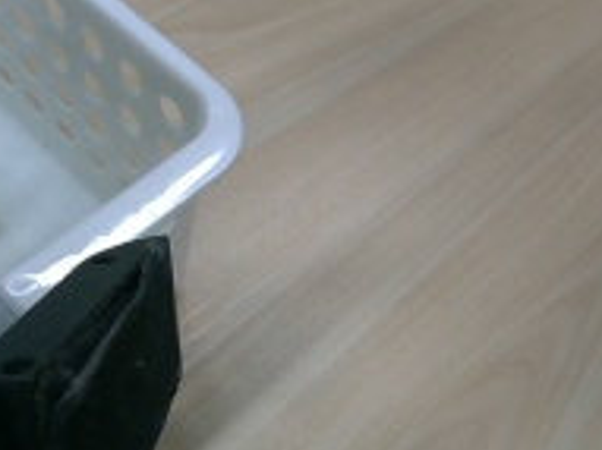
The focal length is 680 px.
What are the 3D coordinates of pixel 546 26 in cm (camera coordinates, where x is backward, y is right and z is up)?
(-34.1, 12.7, 10.3)

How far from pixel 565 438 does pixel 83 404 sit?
18.7 cm

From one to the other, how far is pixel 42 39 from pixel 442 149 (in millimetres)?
154

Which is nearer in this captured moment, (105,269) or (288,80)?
(105,269)

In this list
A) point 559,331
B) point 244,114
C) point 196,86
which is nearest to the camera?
point 196,86

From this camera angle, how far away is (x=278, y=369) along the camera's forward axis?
212mm

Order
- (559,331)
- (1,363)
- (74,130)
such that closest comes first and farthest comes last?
(1,363)
(74,130)
(559,331)

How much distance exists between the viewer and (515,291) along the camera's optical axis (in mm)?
243

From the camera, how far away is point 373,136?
27.4cm

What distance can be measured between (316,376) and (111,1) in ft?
0.396

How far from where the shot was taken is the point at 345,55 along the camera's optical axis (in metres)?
0.298

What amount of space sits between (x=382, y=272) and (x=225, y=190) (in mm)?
63

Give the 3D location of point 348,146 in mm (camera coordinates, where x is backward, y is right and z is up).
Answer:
(-269, 19, 31)

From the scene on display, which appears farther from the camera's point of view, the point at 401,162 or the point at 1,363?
the point at 401,162

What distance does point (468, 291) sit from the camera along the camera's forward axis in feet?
0.786

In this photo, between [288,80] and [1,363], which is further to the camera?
[288,80]

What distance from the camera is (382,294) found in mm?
233

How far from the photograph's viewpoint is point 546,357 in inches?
9.05

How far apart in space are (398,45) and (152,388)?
25.1 centimetres

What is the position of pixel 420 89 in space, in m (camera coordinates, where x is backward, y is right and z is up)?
(-0.296, 0.053, 0.060)

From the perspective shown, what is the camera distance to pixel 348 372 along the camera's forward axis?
21.5 centimetres

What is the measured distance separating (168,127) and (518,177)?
160 mm

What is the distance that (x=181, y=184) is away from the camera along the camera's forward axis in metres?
0.143
